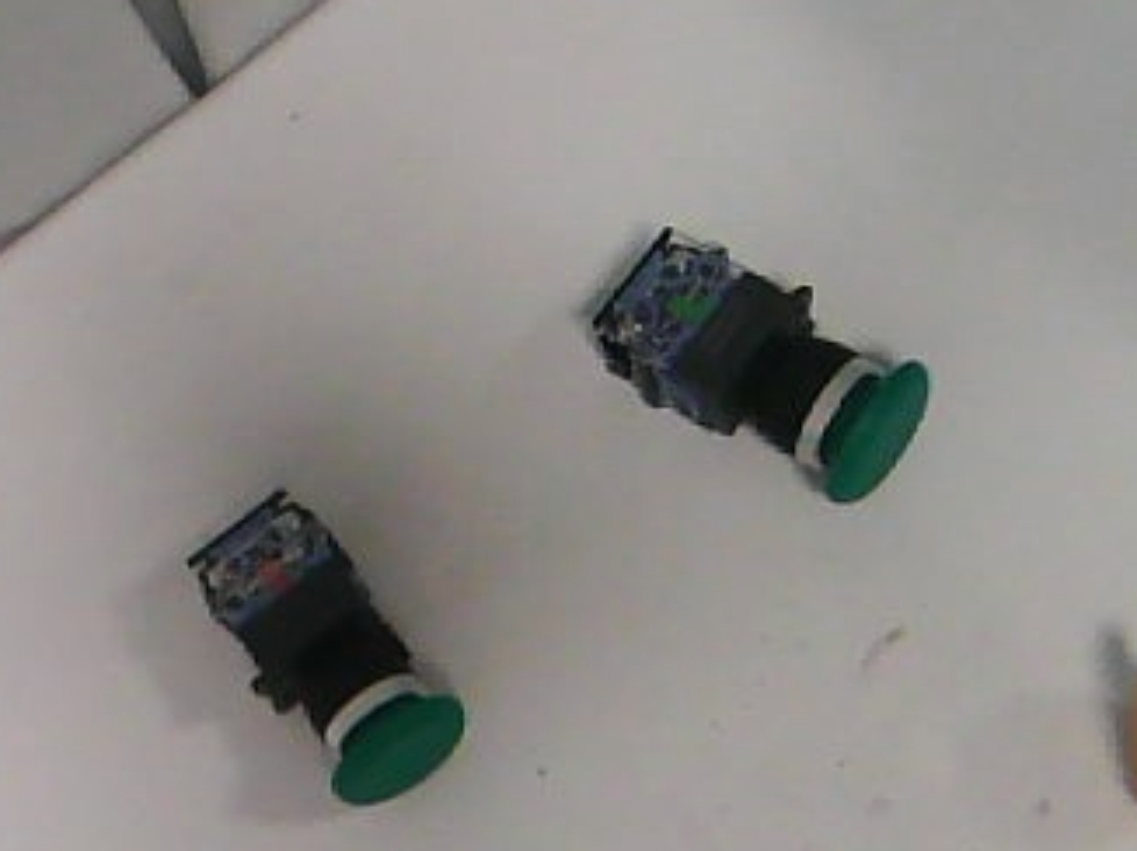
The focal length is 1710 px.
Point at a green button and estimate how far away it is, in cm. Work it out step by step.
Location: (409, 737)
Edge pixels: (343, 800), (449, 694)
Apparent span = √((449 - 343)² + (800 - 694)²) = 150 px
True span ≈ 3.6 cm
Distance from the camera = focal length · true span / apparent span = 1710 · 3.6 / 150 = 41.0 cm
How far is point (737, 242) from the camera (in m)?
0.453
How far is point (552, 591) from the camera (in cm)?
43.7
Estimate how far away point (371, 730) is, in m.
0.405
